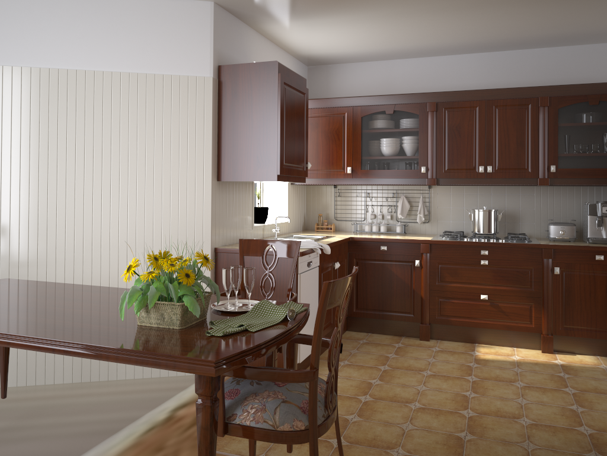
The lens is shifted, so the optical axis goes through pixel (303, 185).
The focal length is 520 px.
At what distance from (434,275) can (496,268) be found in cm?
47

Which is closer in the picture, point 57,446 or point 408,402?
point 57,446

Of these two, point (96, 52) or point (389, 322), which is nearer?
point (96, 52)

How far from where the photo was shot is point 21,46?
10.6 feet

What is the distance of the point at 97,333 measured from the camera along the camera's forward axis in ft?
5.18

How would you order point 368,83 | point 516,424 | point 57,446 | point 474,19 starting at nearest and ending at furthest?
1. point 57,446
2. point 516,424
3. point 474,19
4. point 368,83

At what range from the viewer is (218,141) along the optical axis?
353 centimetres

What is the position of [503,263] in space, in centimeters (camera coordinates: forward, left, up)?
(406, -155, -60)

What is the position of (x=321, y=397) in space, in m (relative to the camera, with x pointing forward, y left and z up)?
(1.61, -0.06, -0.65)

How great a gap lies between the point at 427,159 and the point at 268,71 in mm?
1673

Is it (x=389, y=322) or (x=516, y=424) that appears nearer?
(x=516, y=424)

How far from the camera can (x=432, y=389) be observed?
125 inches

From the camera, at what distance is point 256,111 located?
3432 mm

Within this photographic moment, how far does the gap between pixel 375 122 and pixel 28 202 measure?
274 cm

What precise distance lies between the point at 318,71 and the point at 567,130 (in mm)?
2334

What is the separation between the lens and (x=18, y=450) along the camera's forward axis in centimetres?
240

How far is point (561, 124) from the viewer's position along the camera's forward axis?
4.04 metres

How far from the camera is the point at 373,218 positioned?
495 cm

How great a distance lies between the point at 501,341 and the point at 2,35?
4.09 metres

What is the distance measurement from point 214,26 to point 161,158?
37.2 inches

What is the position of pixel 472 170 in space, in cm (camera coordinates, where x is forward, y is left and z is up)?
(426, -137, 12)

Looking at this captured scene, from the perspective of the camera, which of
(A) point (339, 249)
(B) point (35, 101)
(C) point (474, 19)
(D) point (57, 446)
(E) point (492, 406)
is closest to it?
(D) point (57, 446)

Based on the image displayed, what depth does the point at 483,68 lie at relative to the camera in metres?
4.68
